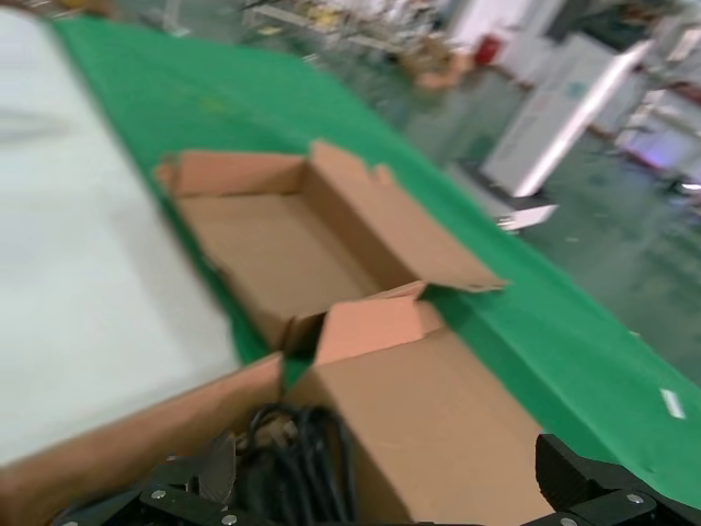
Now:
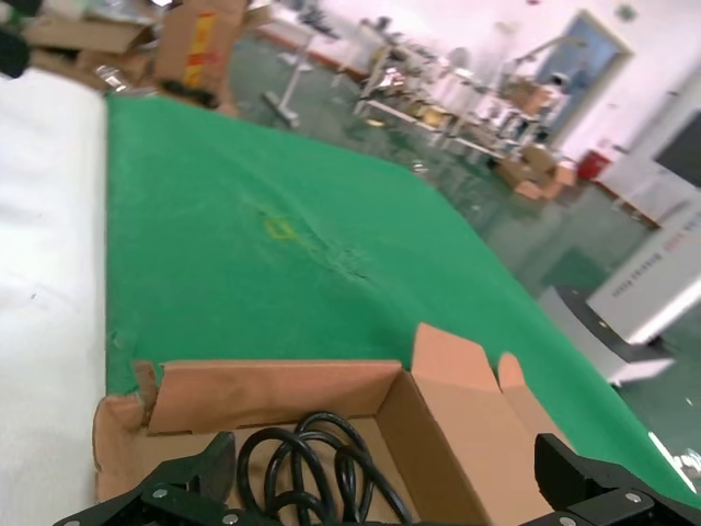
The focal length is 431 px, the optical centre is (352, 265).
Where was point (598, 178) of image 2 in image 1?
[494, 61]
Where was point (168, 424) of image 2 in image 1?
[185, 189]
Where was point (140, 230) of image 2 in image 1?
[122, 109]
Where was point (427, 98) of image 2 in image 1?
out of view
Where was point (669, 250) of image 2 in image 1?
[540, 111]
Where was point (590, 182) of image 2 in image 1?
[487, 66]
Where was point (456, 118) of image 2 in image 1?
[349, 16]
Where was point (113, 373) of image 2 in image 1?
[144, 175]
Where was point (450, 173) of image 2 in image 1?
[355, 75]
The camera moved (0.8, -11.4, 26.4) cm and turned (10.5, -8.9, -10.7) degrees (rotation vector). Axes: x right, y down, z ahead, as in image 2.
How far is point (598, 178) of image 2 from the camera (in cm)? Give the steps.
In image 1: (494, 61)
Lens distortion: small
Corrected for the turn = (494, 61) rotated by (-10.5, 8.9, 10.7) degrees = (590, 175)
Parallax in x = 590 − 598 = -8 px, too small to triangulate
Depth ≈ 604.6 cm
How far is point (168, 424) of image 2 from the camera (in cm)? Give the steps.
In image 1: (185, 189)
Lens distortion: small
Corrected for the turn = (185, 189) rotated by (-10.5, 8.9, 10.7) degrees = (269, 248)
Parallax in y = 248 − 424 = -176 px
Pixels from centre = 248 − 265 = -17 px
Depth = (focal length × move down − pixels from centre × move ahead) ÷ parallax = (431 × (-11.4) − (-17) × 26.4) ÷ (-176) = (-4913.4 − (-448.8)) ÷ (-176) = -4464.6 ÷ (-176) = 25.4 cm
